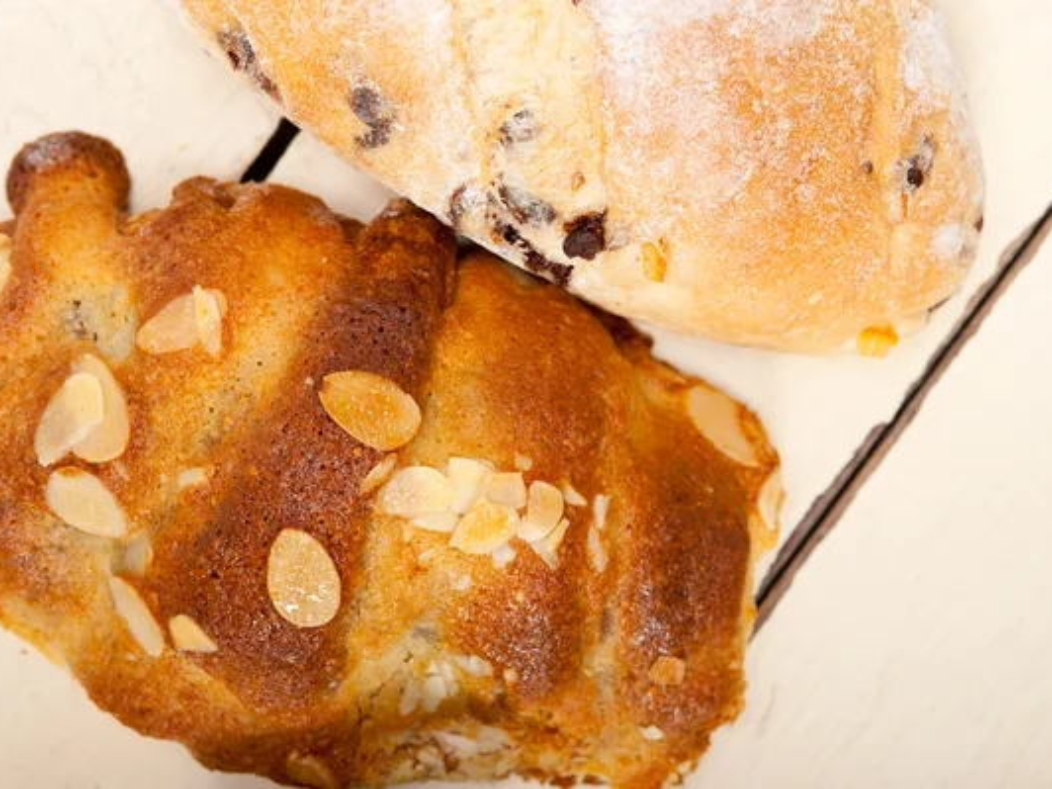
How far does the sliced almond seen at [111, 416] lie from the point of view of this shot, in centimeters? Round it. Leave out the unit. 28
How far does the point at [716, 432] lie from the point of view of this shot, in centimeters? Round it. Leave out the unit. 32
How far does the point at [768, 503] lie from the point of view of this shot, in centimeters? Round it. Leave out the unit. 32
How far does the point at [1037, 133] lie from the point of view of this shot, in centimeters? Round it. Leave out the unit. 32
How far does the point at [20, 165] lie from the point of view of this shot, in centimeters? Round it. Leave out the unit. 31
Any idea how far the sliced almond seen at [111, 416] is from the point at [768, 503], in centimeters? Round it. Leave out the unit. 12
